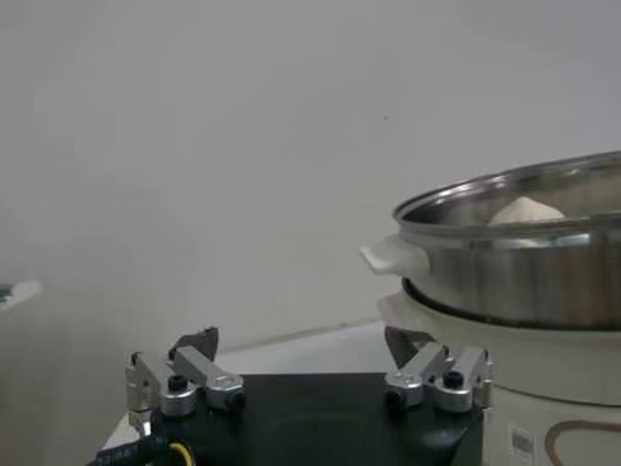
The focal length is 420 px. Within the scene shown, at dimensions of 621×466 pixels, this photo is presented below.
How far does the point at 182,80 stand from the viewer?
25.28 inches

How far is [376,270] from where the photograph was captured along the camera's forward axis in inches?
13.89

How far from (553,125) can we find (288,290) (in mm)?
492

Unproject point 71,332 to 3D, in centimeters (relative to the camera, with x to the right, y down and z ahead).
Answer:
(-43.2, 17.9, 71.5)

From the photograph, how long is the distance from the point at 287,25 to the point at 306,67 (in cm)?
6.8

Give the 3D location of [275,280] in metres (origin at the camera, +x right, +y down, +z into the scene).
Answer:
(-0.062, 0.081, 0.706)

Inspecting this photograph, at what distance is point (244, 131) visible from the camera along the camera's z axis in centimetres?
65.9

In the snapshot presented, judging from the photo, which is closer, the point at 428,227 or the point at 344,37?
the point at 428,227

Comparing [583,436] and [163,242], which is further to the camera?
[163,242]

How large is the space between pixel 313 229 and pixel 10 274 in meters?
0.538

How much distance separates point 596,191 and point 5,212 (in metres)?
0.857

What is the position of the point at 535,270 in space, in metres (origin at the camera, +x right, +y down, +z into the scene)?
(0.145, 0.024, 0.279)

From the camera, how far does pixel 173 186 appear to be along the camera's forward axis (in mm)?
672

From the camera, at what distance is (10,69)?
629mm

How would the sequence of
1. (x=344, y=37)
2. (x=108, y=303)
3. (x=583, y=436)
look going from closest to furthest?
1. (x=583, y=436)
2. (x=344, y=37)
3. (x=108, y=303)

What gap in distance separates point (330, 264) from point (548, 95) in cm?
42.4

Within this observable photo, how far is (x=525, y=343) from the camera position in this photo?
29.7 cm

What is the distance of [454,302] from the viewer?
331 mm

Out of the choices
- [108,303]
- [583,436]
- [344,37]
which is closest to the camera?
[583,436]

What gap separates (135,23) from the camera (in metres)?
0.625

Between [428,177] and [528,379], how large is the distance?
42.0 cm

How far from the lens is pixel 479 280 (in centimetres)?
30.7

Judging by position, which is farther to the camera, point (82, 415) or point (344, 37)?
point (82, 415)
